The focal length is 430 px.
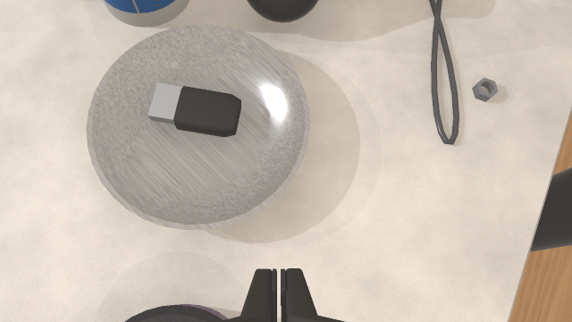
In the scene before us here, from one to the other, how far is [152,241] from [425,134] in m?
0.18

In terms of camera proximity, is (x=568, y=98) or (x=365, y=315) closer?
(x=365, y=315)

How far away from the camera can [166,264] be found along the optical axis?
0.24 meters

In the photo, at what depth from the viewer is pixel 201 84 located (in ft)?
0.90

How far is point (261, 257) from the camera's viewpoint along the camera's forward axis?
247 millimetres

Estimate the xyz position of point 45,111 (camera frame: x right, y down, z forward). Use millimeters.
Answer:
(-150, -31, 267)

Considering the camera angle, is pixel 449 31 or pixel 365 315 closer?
pixel 365 315

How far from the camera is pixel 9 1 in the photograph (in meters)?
0.29

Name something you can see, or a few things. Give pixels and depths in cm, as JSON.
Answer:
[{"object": "plug", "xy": [196, 109], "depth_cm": 25.0}, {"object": "bowl", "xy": [190, 162], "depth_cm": 25.7}, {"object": "nut", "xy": [488, 86], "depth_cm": 28.4}]

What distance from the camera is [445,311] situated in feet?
0.80

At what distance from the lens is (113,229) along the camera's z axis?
9.74 inches

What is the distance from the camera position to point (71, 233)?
24.5cm

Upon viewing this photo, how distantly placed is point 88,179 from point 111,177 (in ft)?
0.10

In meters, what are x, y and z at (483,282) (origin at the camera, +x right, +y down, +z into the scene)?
(0.115, 0.070, 0.248)

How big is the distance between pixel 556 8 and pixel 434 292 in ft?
0.74

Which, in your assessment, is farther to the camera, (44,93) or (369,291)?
(44,93)

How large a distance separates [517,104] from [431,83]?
5.9cm

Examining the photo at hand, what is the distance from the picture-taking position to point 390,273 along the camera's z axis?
0.25 meters
